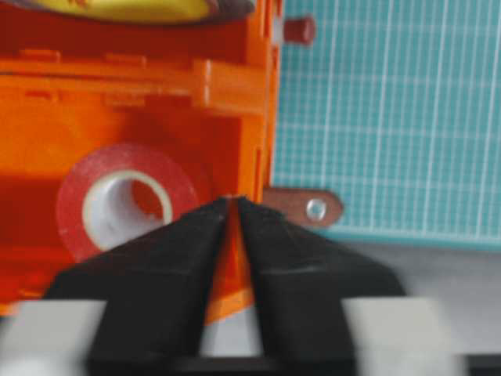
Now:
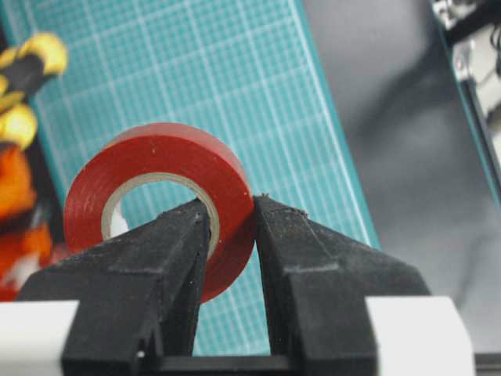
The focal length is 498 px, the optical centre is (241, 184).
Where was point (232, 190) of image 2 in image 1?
moved
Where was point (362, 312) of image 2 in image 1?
on the gripper
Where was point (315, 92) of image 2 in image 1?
out of view
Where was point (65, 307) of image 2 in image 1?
on the gripper
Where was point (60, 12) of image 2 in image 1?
out of view
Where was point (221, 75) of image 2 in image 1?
out of view
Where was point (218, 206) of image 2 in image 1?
moved
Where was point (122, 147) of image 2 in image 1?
moved
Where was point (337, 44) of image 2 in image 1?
out of view
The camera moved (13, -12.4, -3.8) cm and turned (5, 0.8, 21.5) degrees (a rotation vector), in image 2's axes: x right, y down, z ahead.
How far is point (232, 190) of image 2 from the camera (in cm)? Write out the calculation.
Match in image 1: it moved, so can't triangulate
Estimated depth ≈ 14.6 cm
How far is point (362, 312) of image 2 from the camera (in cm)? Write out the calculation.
Match in image 1: it moves with the camera, so can't triangulate
Estimated depth ≈ 7.5 cm
